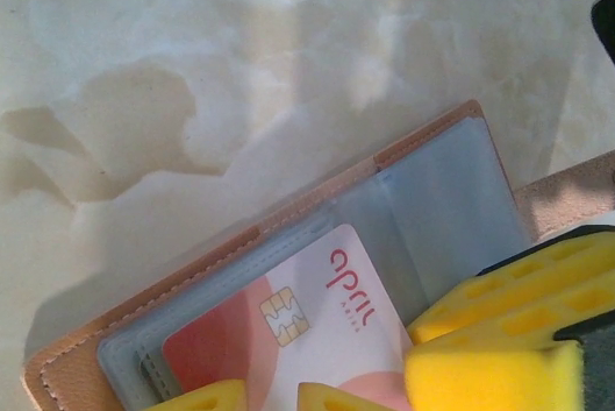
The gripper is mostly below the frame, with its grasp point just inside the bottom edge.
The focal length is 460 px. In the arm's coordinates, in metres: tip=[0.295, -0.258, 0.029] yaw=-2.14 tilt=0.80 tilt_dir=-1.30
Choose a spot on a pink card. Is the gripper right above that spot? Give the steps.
Pink card: at (321, 305)
Where the gripper would land: (256, 399)
Gap right in the picture ≈ 0.015 m
Gap up in the picture ≈ 0.021 m
Picture right, in the arm's axes = (cos(yaw), sin(yaw)) = (cos(-2.14), sin(-2.14)) = (-0.539, -0.842)
Picture up, in the arm's axes = (-sin(yaw), cos(yaw)) = (0.842, -0.539)
Move = gap right · picture right + gap up · picture up = 0.015 · (-0.539, -0.842) + 0.021 · (0.842, -0.539) = (0.010, -0.024) m
Goal = tip + move = (0.295, -0.258) + (0.010, -0.024) = (0.305, -0.282) m
Length of the move = √(0.010² + (-0.024)²) = 0.026 m
Lined up (within 0.02 m)? 0.026 ≥ 0.02, so no
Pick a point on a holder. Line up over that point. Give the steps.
Holder: at (437, 198)
Where the gripper would land: (256, 399)
Gap right in the picture ≈ 0.067 m
Gap up in the picture ≈ 0.053 m
Picture right, in the arm's axes = (cos(yaw), sin(yaw)) = (cos(-2.14), sin(-2.14)) = (-0.539, -0.842)
Picture up, in the arm's axes = (-sin(yaw), cos(yaw)) = (0.842, -0.539)
Move = gap right · picture right + gap up · picture up = 0.067 · (-0.539, -0.842) + 0.053 · (0.842, -0.539) = (0.009, -0.085) m
Goal = tip + move = (0.295, -0.258) + (0.009, -0.085) = (0.304, -0.343) m
Length of the move = √(0.009² + (-0.085)²) = 0.085 m
Lined up before moving (within 0.02 m)? 0.085 ≥ 0.02, so no
